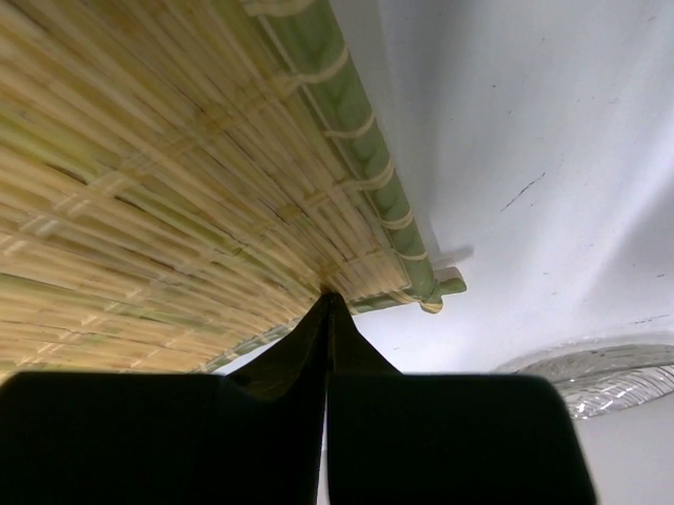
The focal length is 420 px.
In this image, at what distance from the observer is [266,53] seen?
0.071 meters

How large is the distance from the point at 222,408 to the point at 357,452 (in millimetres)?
15

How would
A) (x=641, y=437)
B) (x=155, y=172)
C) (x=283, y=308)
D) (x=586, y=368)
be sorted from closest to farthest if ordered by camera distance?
(x=155, y=172), (x=283, y=308), (x=586, y=368), (x=641, y=437)

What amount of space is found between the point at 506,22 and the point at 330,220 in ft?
0.198

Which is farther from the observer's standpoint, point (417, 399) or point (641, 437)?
point (641, 437)

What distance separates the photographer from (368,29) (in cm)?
7.2

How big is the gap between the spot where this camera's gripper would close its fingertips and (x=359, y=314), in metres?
0.019

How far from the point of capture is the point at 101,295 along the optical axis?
12.2cm

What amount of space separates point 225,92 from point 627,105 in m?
0.090

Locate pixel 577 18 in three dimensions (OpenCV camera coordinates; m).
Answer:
(0.043, -0.043, 0.076)

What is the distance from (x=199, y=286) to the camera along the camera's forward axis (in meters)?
0.129

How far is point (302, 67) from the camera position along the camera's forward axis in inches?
2.92

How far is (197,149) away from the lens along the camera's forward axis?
3.37 inches

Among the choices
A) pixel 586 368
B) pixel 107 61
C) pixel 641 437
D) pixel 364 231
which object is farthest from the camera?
pixel 641 437

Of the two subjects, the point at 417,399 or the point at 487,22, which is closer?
the point at 417,399

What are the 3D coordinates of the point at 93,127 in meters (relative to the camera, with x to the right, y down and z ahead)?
(-0.048, -0.023, 0.077)

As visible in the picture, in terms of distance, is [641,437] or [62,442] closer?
[62,442]

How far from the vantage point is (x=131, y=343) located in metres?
0.149

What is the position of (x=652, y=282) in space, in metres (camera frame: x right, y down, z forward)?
(0.133, 0.014, 0.178)

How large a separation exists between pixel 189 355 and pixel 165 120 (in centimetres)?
11.4

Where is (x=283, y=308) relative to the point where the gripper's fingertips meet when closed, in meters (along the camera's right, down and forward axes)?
(-0.017, 0.002, 0.002)

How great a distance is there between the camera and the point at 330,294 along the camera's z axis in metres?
0.144

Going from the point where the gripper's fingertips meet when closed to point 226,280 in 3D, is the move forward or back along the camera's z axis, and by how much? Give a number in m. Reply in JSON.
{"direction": "back", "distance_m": 0.021}

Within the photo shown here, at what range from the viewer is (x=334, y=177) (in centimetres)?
9.9

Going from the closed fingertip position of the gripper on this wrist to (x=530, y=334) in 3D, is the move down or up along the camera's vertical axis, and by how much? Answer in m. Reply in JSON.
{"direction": "down", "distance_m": 0.024}

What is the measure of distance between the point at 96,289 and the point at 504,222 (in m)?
0.124

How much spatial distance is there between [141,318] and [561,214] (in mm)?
140
